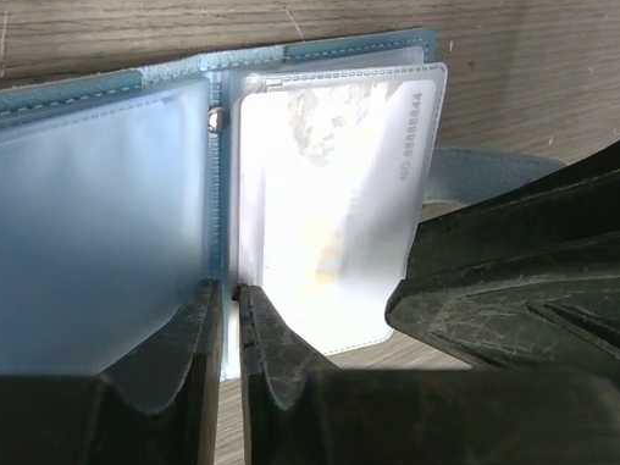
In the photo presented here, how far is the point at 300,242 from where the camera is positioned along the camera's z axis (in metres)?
0.148

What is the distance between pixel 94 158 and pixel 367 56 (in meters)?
0.082

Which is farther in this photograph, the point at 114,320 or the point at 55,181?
the point at 114,320

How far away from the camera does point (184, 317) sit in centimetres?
10.7

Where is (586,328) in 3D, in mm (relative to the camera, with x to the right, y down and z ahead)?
(67, 24, 141)

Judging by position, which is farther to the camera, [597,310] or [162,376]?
[597,310]

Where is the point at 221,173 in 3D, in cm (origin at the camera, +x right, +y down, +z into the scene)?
(-2.3, -1.5, 13.2)

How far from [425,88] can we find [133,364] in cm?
10.6

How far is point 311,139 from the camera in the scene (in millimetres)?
135

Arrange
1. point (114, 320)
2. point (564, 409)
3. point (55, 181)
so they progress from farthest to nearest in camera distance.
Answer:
point (114, 320), point (55, 181), point (564, 409)

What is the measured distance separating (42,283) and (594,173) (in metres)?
0.150

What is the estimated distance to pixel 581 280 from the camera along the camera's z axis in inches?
5.32

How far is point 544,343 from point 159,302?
0.330ft

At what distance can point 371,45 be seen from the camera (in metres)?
0.153

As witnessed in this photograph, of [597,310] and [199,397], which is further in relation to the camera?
[597,310]

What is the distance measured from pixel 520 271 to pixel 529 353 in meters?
0.026

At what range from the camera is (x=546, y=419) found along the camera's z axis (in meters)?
0.035

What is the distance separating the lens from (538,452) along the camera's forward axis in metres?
0.033

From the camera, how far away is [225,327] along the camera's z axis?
0.153 metres

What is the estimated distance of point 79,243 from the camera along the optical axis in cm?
10.7

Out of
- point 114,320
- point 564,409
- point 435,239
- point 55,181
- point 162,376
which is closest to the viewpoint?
point 564,409

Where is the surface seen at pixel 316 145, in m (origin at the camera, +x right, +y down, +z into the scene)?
(0.001, -0.022, 0.136)
